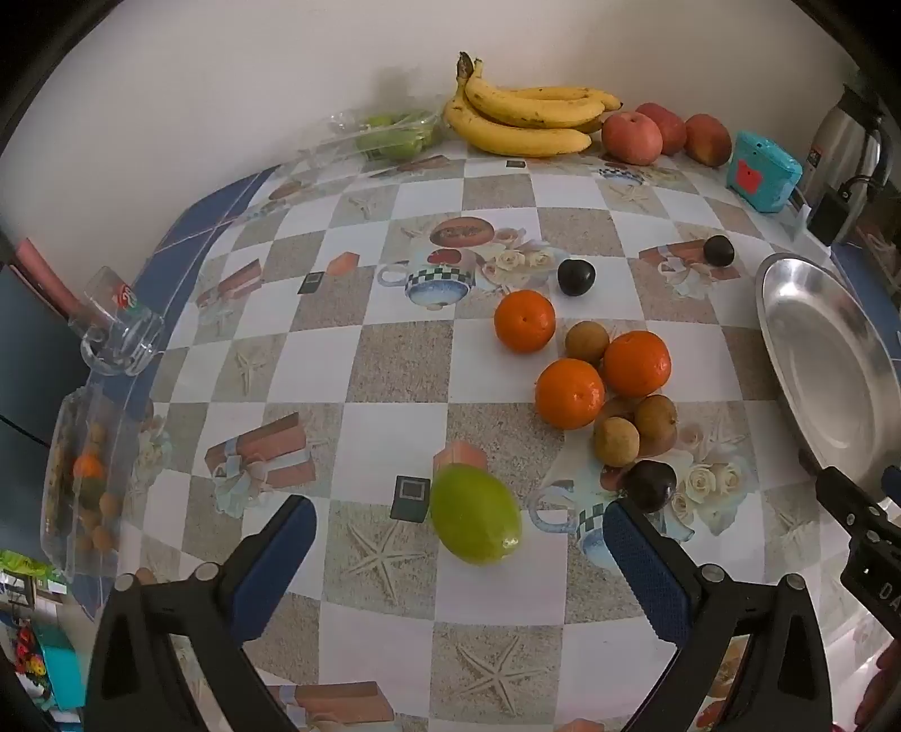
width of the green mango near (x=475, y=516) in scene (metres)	0.040
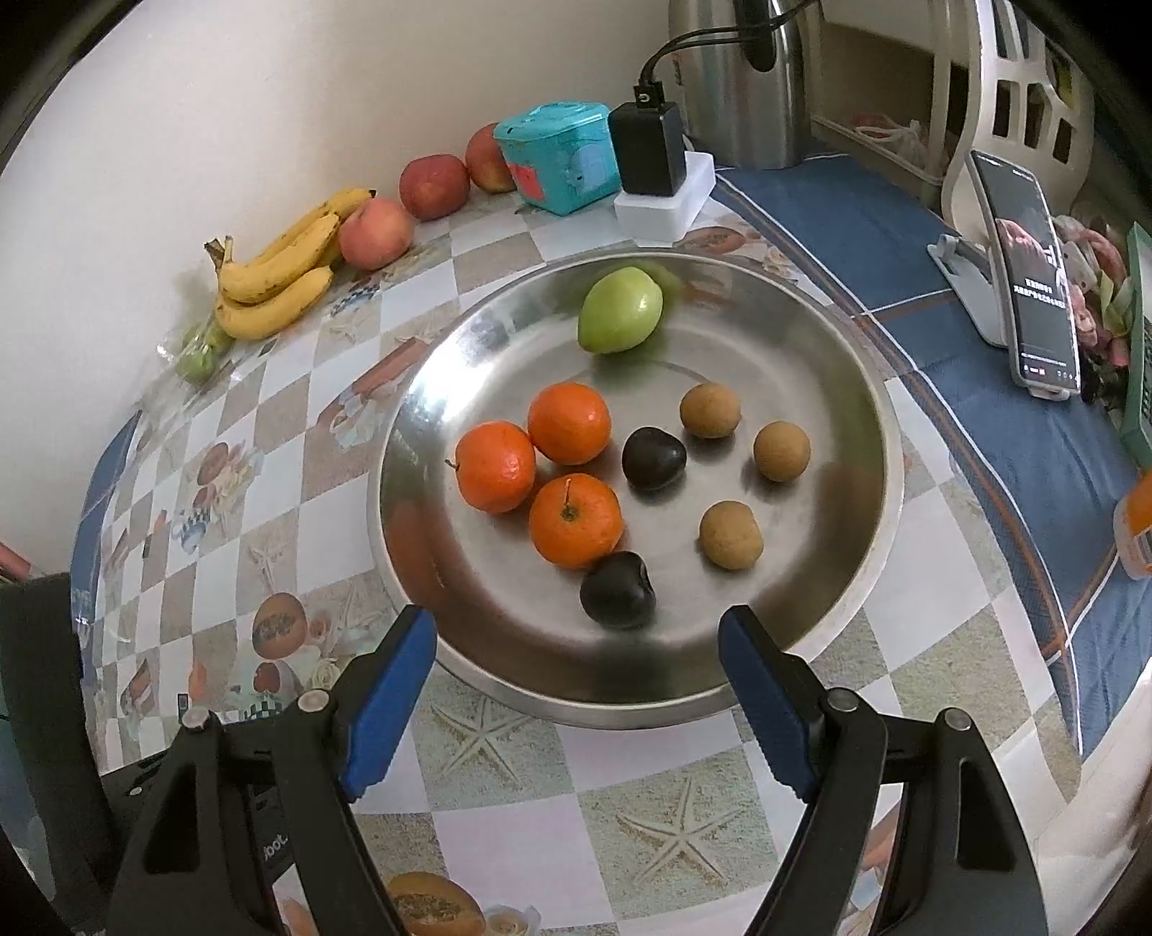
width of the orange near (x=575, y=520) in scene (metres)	0.037
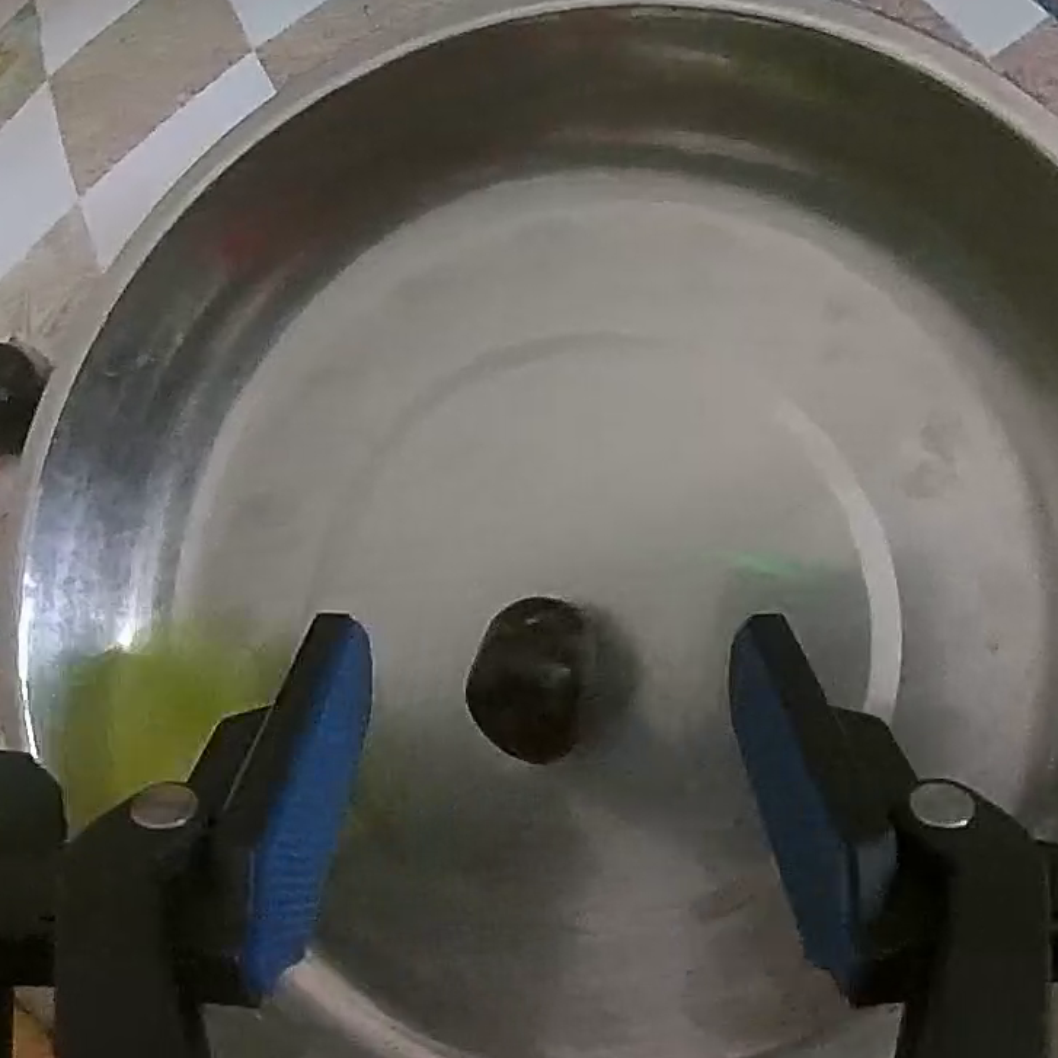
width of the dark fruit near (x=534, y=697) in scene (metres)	0.019
